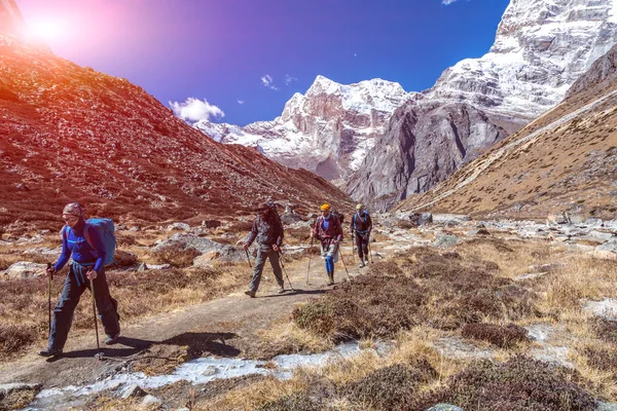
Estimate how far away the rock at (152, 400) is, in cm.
455.1
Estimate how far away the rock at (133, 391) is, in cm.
475.8
